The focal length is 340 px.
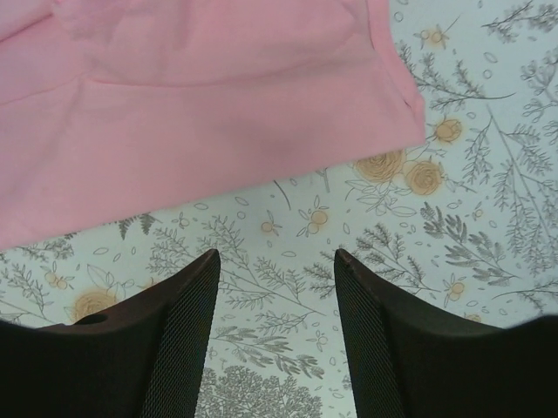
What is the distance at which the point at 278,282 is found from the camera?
287 millimetres

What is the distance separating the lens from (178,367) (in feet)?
0.298

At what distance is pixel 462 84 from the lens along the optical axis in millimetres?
252

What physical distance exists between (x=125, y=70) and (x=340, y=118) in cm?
15.8

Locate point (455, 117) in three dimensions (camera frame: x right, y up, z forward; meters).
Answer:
(0.134, 0.073, 0.258)

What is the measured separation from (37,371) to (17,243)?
28.6cm

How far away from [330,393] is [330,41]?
0.301 m

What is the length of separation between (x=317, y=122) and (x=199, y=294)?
0.180 metres

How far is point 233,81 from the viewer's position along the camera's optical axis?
0.245m

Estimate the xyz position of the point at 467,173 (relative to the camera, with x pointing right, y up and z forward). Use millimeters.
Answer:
(149, 31, 269)

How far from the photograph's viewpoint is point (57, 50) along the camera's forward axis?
23.5cm

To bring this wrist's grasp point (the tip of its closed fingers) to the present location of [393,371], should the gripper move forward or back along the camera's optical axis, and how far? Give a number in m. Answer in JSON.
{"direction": "back", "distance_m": 0.077}

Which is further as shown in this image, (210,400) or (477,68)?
(210,400)

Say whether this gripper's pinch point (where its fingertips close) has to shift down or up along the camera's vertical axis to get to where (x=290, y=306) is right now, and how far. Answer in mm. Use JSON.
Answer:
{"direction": "down", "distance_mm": 61}

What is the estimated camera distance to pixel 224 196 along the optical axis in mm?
267

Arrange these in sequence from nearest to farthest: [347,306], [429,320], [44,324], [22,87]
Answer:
1. [429,320]
2. [347,306]
3. [22,87]
4. [44,324]

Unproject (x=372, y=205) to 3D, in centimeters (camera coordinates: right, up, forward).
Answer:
(7.4, 0.6, 27.3)

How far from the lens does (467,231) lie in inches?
11.08

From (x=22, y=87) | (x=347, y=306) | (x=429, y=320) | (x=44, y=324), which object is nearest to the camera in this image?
(x=429, y=320)

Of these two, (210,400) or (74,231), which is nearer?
(74,231)

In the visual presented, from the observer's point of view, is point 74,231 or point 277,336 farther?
point 277,336

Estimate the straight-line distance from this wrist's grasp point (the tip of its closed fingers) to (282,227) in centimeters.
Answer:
12.6

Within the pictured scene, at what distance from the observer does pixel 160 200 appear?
0.265 metres

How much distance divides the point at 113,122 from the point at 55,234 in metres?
0.103

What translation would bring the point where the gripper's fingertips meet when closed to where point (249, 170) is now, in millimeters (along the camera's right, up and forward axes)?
(-21, 52, 113)

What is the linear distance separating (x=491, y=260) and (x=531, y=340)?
11.63 inches

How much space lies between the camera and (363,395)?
3.94 inches
